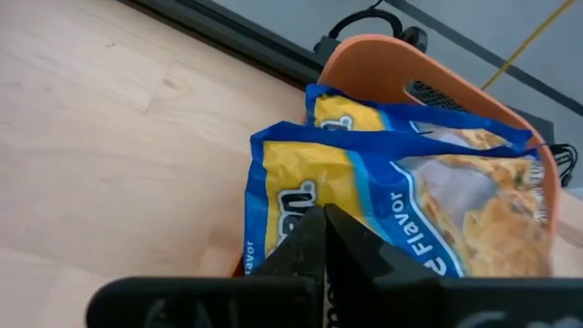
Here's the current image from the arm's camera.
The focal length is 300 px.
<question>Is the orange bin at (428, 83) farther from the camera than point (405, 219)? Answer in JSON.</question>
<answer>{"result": true}</answer>
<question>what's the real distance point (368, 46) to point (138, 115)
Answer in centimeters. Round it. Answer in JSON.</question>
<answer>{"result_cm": 14}</answer>
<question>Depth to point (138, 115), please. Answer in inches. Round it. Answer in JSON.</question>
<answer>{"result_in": 7}</answer>
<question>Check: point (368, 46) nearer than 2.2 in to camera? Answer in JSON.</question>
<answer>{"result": false}</answer>
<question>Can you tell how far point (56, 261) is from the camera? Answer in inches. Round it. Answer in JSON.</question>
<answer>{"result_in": 6}</answer>
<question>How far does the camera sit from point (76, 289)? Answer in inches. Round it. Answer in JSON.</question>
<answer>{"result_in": 6}</answer>
